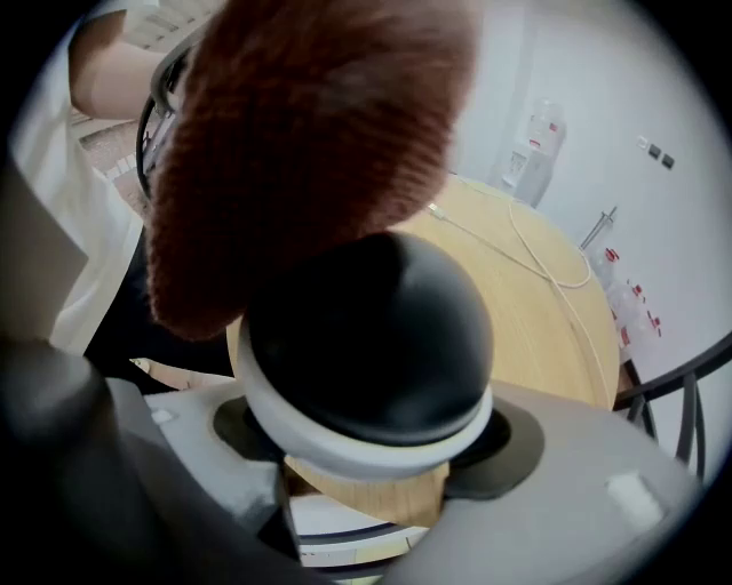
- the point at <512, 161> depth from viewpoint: 99.7 cm
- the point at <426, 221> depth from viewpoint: 22.2 cm
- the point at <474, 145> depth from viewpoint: 133.9 cm
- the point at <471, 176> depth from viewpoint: 154.1 cm
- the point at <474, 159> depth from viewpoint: 142.2 cm
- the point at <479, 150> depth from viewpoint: 130.0 cm
